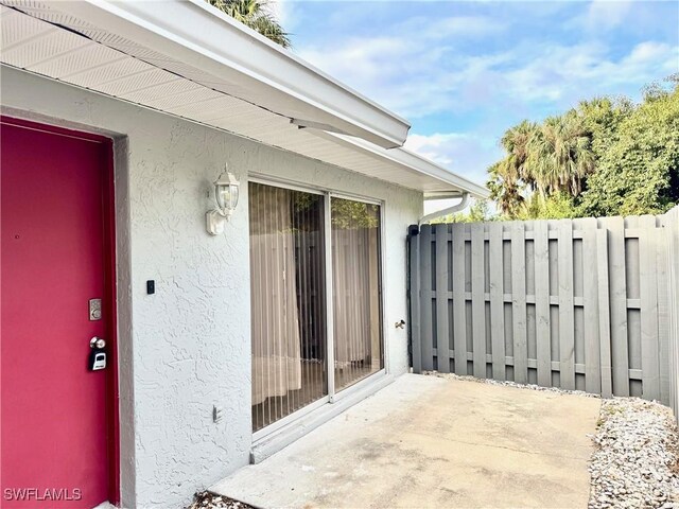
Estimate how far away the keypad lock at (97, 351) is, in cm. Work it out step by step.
Opposite edges: (97, 336), (96, 371)
Physical size ~ 23.9 cm
Size in the image = sqrt((97 - 96)**2 + (371 - 336)**2) = 35 px
Focal length ~ 450 px
Distance = focal length * physical size / size in the image = 450 * 23.9 / 35 = 307.3 cm
